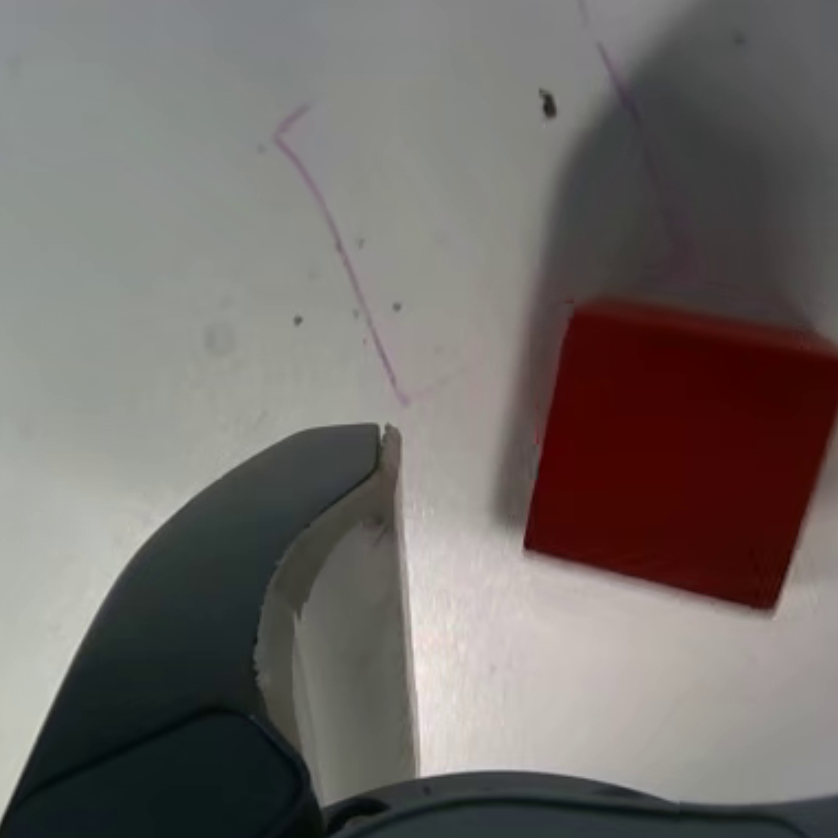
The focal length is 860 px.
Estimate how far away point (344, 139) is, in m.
0.165
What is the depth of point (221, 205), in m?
0.178
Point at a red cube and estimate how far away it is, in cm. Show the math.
Pixel: (689, 427)
Edges: (551, 412), (817, 478)
Size in pixels = √((817 - 551)² + (478 - 412)²) = 274 px
Physical size ≈ 4.1 cm
Depth = focal length · physical size / size in pixels = 860 · 4.1 / 274 = 12.9 cm
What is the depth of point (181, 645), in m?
0.080
